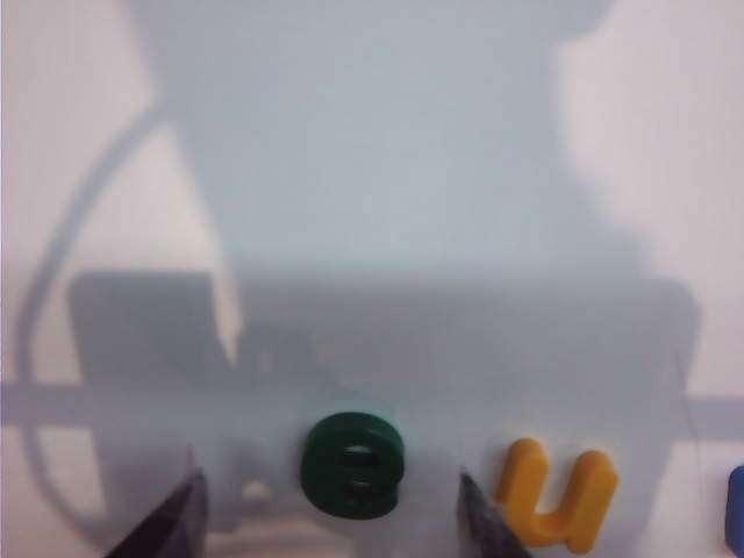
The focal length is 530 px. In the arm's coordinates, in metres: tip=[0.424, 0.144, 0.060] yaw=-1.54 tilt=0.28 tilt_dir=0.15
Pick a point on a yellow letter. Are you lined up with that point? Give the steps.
Yellow letter: pixel (591, 498)
Going straight down, the gripper lands at: (340, 432)
Error right in the image ≈ 0.054 m
Error up in the image ≈ -0.015 m
Image right, in the arm's axes = (cos(yaw), sin(yaw)) = (cos(-1.54), sin(-1.54)) = (0.031, -1.000)
Image up, in the arm's axes = (-sin(yaw), cos(yaw)) = (1.000, 0.031)
Move = error right × image right + error up × image up = 0.054 × (0.031, -1.000) + (-0.015) × (1.000, 0.031) = (-0.013, -0.054) m
New position = tip + move = (0.424, 0.144) + (-0.013, -0.054) = (0.411, 0.090) m
Distance to move = √((-0.013)² + (-0.054)²) = 0.056 m
Lined up (within 0.02 m)? 0.056 ≥ 0.02, so no
